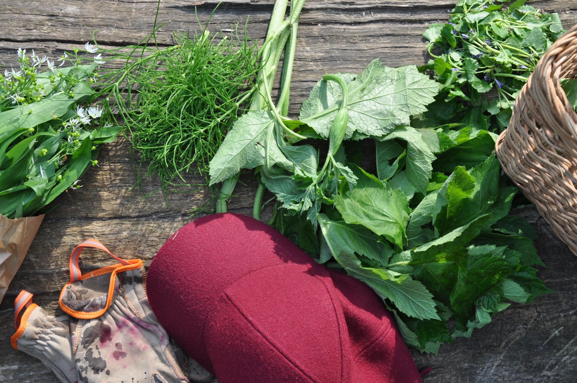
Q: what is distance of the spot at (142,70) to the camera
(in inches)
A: About 20.3 in.
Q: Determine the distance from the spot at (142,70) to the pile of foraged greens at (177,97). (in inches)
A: About 2.5 in.
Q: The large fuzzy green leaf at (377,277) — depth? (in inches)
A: About 17.8 in.
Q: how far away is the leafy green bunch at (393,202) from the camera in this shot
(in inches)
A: About 17.7 in.
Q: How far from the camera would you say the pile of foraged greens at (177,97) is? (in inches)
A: About 19.4 in.
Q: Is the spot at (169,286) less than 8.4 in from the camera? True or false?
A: False.
